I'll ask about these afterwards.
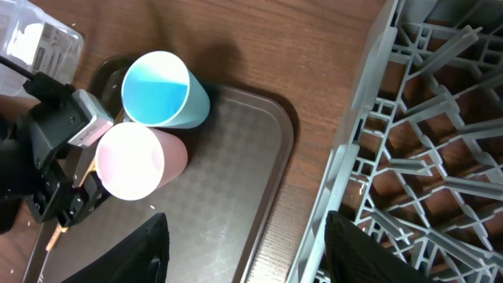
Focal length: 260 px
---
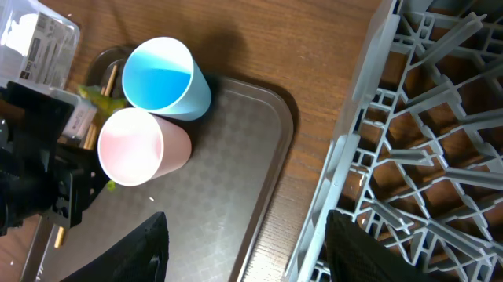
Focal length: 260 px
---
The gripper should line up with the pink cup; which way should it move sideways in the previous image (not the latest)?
left
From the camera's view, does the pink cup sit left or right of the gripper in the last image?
left
